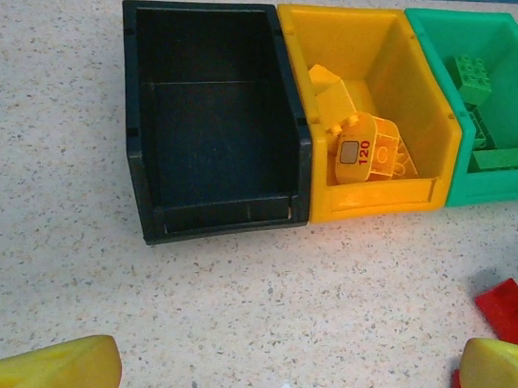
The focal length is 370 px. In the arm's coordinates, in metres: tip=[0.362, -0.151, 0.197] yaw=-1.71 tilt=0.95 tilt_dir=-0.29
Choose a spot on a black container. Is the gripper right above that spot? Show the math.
Black container: at (219, 141)
Where the gripper would land: (233, 386)
Offset right in the image ≈ -0.028 m
Offset up in the image ≈ 0.199 m
Image right, in the arm's axes = (cos(yaw), sin(yaw)) = (cos(-1.71), sin(-1.71)) = (-0.139, -0.990)
Image up, in the arm's axes = (-sin(yaw), cos(yaw)) = (0.990, -0.139)
Move = offset right · image right + offset up · image up = -0.028 · (-0.139, -0.990) + 0.199 · (0.990, -0.139) = (0.201, 0.000) m
New position = tip + move = (0.362, -0.151) + (0.201, 0.000) = (0.563, -0.151) m
Distance to move = √(0.201² + 0.000²) = 0.201 m
Lined up (within 0.02 m)? 0.201 ≥ 0.02, so no
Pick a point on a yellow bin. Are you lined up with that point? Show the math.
Yellow bin: at (365, 46)
Where the gripper would land: (233, 386)
Offset right in the image ≈ 0.098 m
Offset up in the image ≈ 0.295 m
Image right, in the arm's axes = (cos(yaw), sin(yaw)) = (cos(-1.71), sin(-1.71)) = (-0.139, -0.990)
Image up, in the arm's axes = (-sin(yaw), cos(yaw)) = (0.990, -0.139)
Move = offset right · image right + offset up · image up = 0.098 · (-0.139, -0.990) + 0.295 · (0.990, -0.139) = (0.278, -0.138) m
New position = tip + move = (0.362, -0.151) + (0.278, -0.138) = (0.640, -0.289) m
Distance to move = √(0.278² + (-0.138)²) = 0.310 m
Lined up (within 0.02 m)? 0.310 ≥ 0.02, so no
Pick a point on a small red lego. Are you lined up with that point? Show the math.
Small red lego: at (517, 322)
Where the gripper would land: (233, 386)
Offset right in the image ≈ 0.218 m
Offset up in the image ≈ 0.049 m
Image right, in the arm's axes = (cos(yaw), sin(yaw)) = (cos(-1.71), sin(-1.71)) = (-0.139, -0.990)
Image up, in the arm's axes = (-sin(yaw), cos(yaw)) = (0.990, -0.139)
Move = offset right · image right + offset up · image up = 0.218 · (-0.139, -0.990) + 0.049 · (0.990, -0.139) = (0.018, -0.223) m
New position = tip + move = (0.362, -0.151) + (0.018, -0.223) = (0.380, -0.374) m
Distance to move = √(0.018² + (-0.223)²) = 0.224 m
Lined up (within 0.02 m)? 0.224 ≥ 0.02, so no
